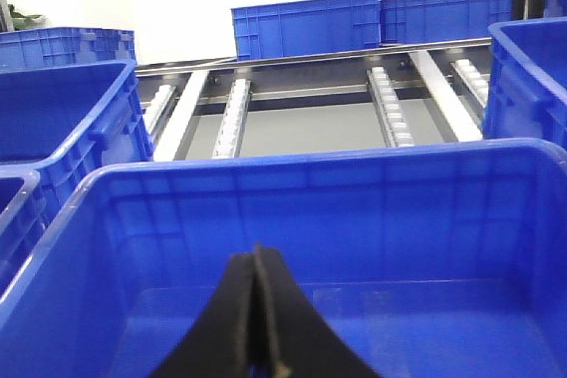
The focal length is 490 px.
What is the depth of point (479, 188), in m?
0.456
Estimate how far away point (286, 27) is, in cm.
146.6
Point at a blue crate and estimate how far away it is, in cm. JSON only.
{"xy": [333, 25], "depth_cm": 145.4}
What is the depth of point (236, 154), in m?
0.833
